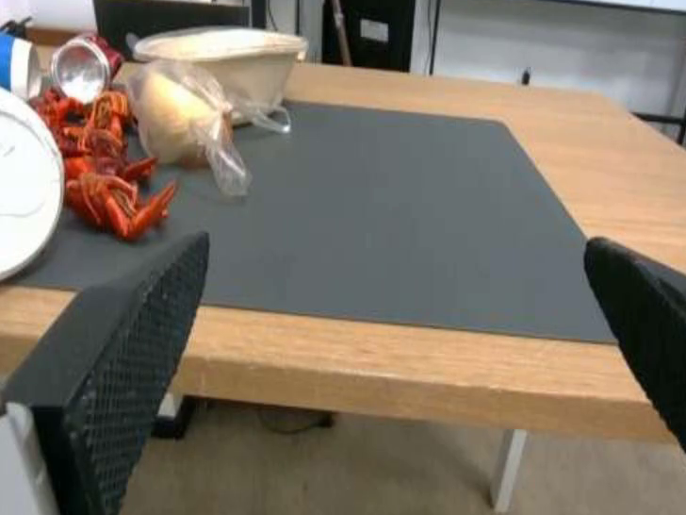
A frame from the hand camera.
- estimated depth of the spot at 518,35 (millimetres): 2689
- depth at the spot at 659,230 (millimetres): 357
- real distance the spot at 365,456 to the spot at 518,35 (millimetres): 2304
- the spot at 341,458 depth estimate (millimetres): 1128
